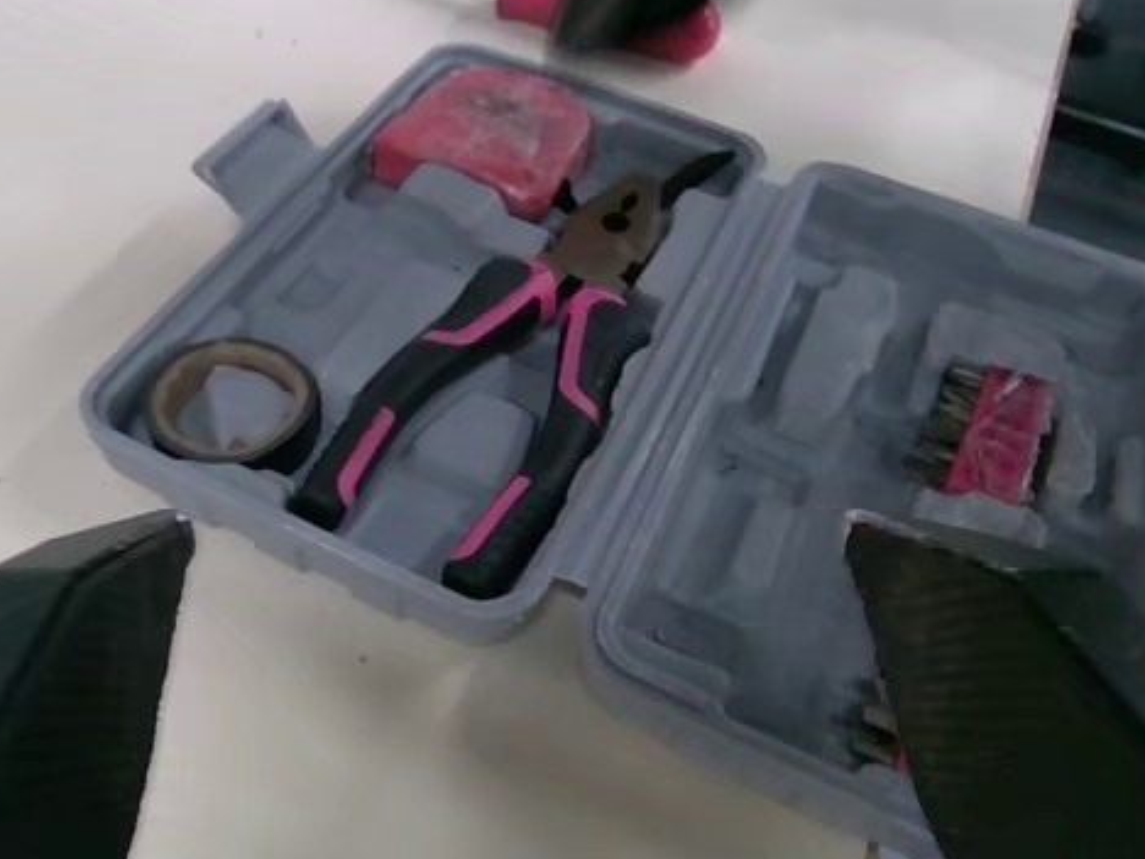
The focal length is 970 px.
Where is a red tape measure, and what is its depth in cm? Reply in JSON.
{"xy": [475, 130], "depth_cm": 30.6}
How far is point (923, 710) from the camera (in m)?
0.087
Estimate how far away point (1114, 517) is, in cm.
23.8
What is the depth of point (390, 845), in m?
0.191
